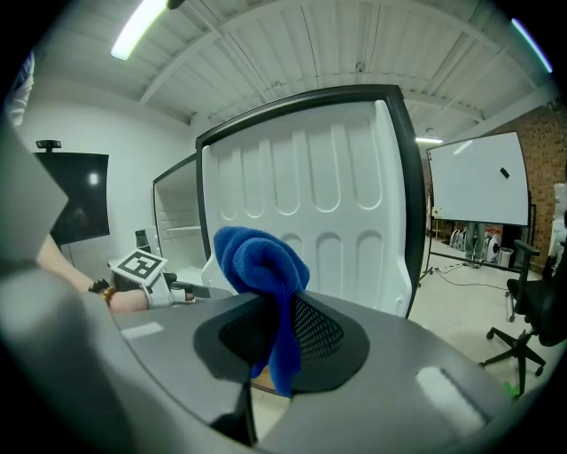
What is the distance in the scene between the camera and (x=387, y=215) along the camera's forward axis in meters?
0.160

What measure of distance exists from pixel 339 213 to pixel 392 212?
0.073m

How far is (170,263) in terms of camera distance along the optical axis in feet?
1.560

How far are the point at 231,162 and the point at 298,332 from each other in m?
0.275

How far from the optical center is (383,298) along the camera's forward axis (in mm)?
169

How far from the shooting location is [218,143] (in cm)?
23.7

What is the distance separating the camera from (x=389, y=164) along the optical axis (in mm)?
143

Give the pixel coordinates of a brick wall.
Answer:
[555,146]

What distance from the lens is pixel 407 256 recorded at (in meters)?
0.145

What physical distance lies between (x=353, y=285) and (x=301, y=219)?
13.4cm

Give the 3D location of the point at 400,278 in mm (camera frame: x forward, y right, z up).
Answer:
(131, 145, -69)

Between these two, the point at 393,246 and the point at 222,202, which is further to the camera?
the point at 222,202

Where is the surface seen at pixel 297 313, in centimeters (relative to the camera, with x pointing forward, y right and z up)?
(9.3, 0.9, -7.0)

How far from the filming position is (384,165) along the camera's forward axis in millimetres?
151

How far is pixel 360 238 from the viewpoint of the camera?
0.178 metres

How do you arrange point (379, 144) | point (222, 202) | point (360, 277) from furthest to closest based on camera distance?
point (222, 202), point (360, 277), point (379, 144)

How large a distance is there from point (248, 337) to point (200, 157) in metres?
0.325

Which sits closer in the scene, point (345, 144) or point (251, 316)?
point (251, 316)
